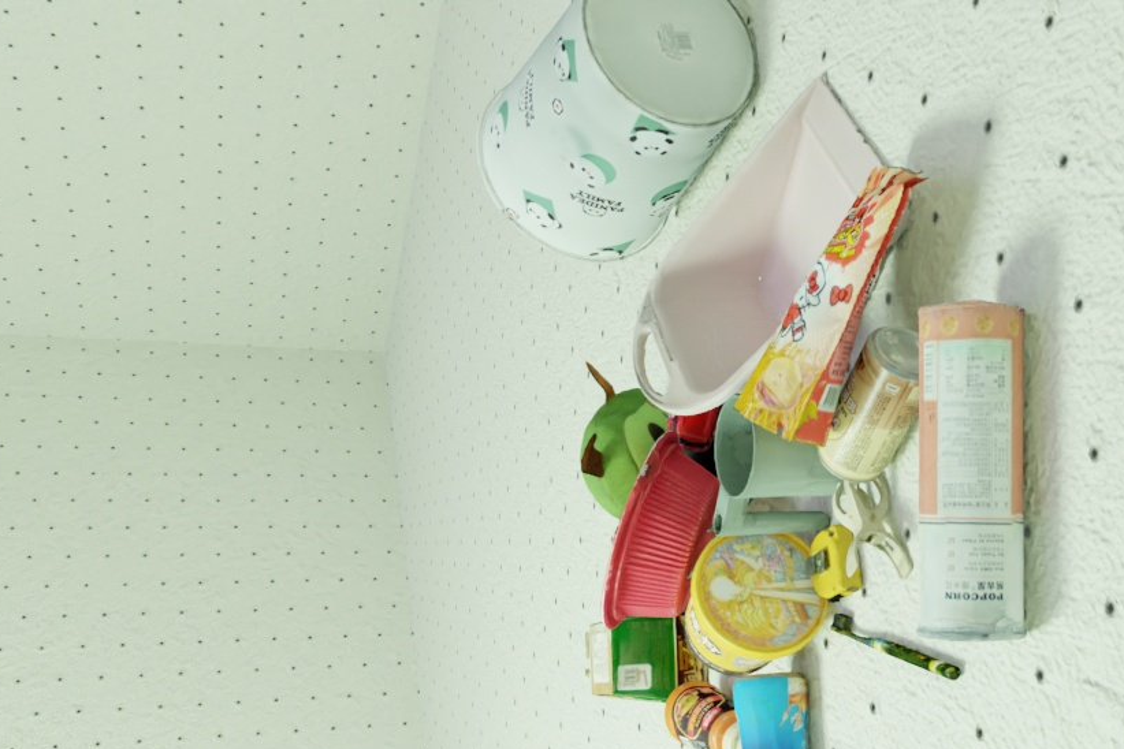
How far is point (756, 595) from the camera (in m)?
1.04
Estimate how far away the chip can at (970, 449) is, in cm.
81.4
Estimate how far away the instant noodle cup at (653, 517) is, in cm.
115.7
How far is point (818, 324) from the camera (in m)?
0.88
